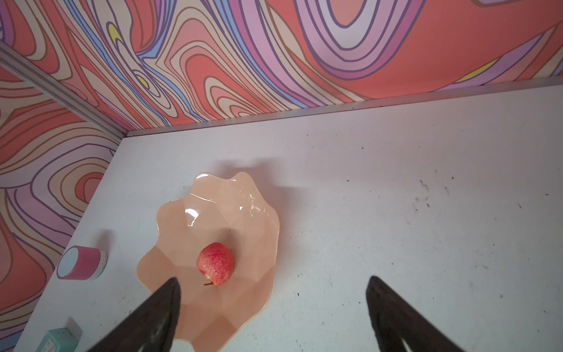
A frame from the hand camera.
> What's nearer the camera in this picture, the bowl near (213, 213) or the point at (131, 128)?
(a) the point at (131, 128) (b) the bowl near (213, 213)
(b)
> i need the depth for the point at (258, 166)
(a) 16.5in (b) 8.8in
(a)
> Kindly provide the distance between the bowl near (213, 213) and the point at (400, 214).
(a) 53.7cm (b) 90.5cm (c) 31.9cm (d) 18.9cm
(c)
